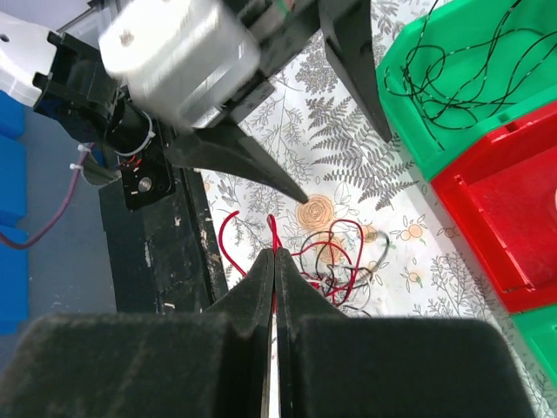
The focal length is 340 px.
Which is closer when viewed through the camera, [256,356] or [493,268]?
[256,356]

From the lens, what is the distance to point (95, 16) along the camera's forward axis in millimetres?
585

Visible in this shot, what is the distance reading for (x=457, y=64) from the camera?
344mm

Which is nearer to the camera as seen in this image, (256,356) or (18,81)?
(256,356)

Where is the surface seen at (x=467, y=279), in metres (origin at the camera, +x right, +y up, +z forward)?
(0.163, -0.058, 0.293)

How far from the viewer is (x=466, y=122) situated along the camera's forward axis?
327 mm

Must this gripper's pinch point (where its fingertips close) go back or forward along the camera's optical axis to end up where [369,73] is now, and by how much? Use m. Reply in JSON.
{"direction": "forward", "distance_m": 0.046}

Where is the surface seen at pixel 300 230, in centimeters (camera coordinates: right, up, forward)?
(2.3, -1.8, 35.5)

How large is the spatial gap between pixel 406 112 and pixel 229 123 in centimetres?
17.2

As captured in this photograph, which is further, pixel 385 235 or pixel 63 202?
pixel 63 202

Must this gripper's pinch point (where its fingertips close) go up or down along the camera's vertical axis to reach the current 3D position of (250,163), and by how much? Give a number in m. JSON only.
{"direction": "up", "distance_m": 0.050}

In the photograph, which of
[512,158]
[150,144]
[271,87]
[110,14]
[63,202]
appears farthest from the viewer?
[110,14]

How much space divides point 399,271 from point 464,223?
0.071 m

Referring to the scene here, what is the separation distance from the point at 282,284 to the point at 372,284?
9.31 inches

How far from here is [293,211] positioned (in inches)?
14.30

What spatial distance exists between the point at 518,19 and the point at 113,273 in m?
0.508

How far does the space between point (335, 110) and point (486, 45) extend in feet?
0.514

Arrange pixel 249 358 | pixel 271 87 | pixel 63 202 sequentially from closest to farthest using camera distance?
1. pixel 249 358
2. pixel 271 87
3. pixel 63 202

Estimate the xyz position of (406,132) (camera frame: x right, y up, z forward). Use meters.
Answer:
(0.117, 0.073, 0.311)

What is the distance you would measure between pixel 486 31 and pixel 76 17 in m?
0.649

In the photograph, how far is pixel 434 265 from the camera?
0.305 m

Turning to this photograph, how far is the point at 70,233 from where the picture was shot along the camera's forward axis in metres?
0.459

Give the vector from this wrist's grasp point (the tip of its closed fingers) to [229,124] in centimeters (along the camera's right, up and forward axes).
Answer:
(-3.1, 7.7, 7.6)

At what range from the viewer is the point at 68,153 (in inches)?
19.89

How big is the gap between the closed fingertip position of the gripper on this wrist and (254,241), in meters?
0.221

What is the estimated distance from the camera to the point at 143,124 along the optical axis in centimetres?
43.3

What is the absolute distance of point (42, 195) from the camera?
498 millimetres
